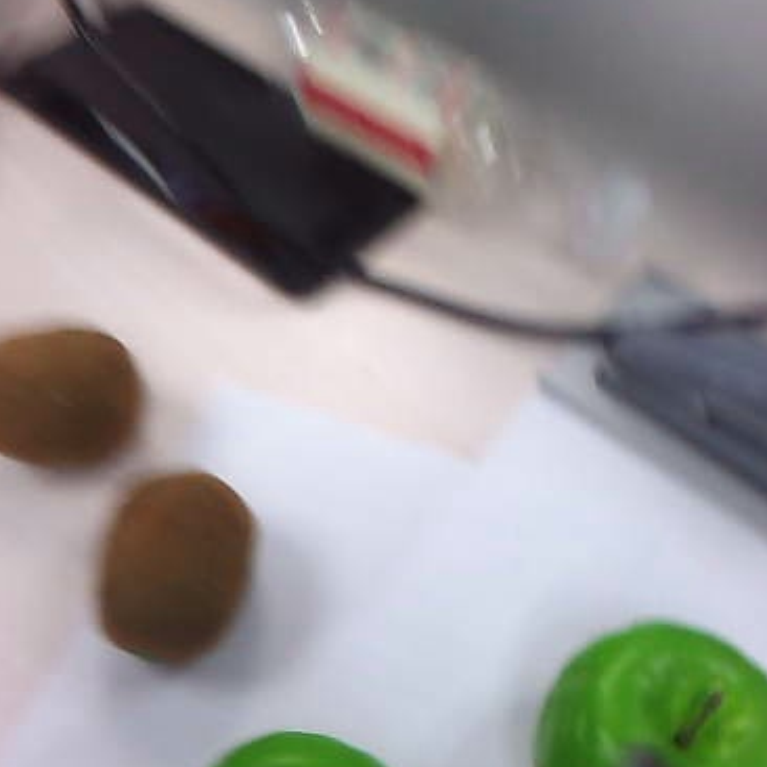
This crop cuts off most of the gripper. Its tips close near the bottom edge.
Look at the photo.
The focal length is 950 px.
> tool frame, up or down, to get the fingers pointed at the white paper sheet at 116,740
Down
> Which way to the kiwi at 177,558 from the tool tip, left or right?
Left
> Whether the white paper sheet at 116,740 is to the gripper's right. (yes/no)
No
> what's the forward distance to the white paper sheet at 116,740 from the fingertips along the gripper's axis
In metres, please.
0.167 metres
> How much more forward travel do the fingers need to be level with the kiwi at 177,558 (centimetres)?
19.2 centimetres
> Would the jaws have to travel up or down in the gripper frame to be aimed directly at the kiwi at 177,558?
Down
